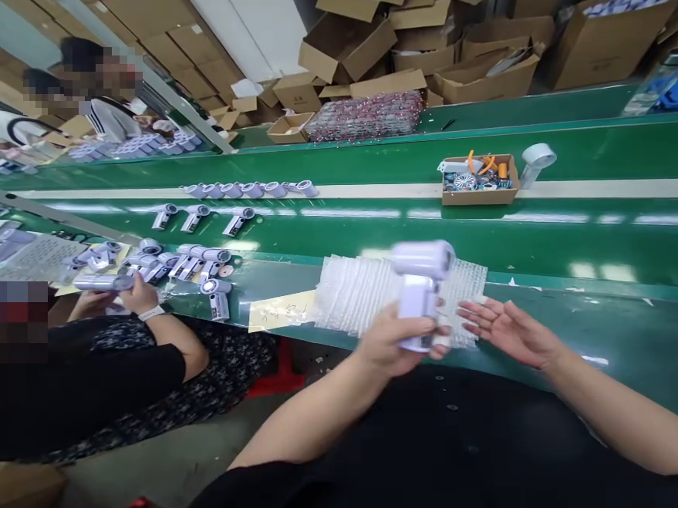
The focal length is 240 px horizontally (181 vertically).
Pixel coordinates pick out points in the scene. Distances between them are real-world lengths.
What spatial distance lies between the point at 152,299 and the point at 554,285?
1.048m

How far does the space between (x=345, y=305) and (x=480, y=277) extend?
337mm

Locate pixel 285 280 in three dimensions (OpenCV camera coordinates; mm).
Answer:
(-166, 111, 813)

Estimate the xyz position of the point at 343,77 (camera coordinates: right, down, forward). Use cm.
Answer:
(4.5, -203.1, 201.4)

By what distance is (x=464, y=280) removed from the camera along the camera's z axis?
1.806 ft

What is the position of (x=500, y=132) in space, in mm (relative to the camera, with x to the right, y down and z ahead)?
(585, -586, 788)

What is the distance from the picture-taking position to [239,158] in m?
1.378

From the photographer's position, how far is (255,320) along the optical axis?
70.4cm

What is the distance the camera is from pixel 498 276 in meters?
0.551

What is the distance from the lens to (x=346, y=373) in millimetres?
269

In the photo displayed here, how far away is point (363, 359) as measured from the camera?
0.265m

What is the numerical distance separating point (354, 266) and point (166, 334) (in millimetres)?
551

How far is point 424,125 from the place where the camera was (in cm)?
93.5

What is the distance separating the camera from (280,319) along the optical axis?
2.241 ft

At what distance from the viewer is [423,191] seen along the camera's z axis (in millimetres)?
752

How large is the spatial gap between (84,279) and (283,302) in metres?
0.568
